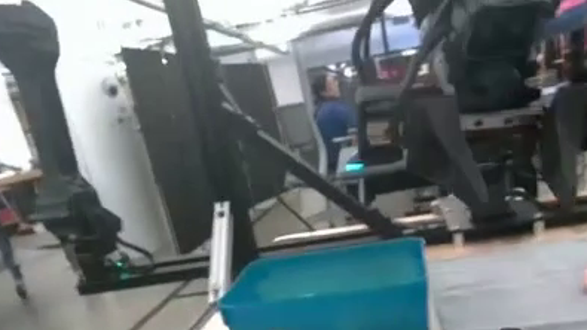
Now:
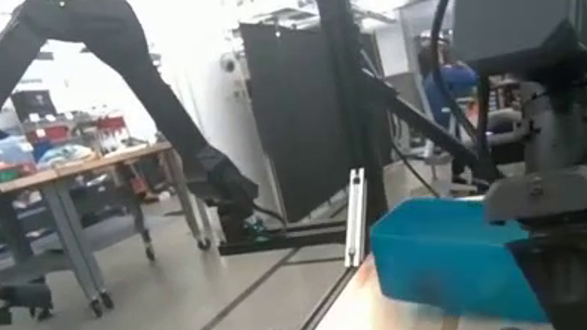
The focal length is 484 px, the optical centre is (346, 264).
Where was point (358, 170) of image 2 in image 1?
[223, 203]
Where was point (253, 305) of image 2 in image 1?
out of view
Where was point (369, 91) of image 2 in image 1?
[229, 126]
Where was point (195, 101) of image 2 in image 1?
[74, 126]
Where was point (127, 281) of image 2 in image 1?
out of view
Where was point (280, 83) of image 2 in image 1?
[167, 110]
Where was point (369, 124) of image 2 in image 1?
[232, 157]
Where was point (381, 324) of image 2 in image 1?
out of view
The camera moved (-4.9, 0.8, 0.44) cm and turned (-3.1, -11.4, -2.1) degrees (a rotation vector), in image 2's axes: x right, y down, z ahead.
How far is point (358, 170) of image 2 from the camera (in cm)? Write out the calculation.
Match in image 1: (223, 203)
Lens distortion: small
Without the rotation = (223, 203) rotated by (3.1, 11.4, 2.1) degrees = (324, 176)
Disparity in x = 324 − 358 = -34 px
Pixels from centre = 324 − 346 = -22 px
Depth = (focal length × move right − pixels from centre × move ahead) / disparity = (484 × (-4.9) − (-22) × 0.44) / (-34) = (-2371.6 − (-9.68)) / (-34) = -2361.92 / (-34) = 69.5 cm
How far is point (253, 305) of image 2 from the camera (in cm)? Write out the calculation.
Match in image 1: out of view, so can't triangulate
Depth by eye ≈ 285.7 cm
